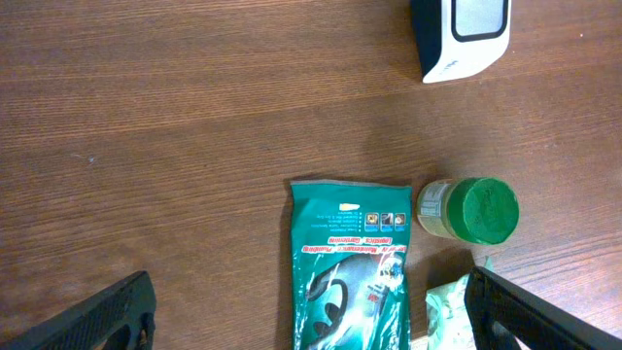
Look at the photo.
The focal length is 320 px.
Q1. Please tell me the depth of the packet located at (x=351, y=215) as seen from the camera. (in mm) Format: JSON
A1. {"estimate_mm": 340}

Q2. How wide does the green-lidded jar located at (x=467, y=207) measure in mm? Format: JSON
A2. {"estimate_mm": 62}

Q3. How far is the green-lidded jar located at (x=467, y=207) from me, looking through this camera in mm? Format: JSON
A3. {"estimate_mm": 300}

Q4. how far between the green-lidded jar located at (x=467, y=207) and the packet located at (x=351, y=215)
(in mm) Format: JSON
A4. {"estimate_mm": 115}

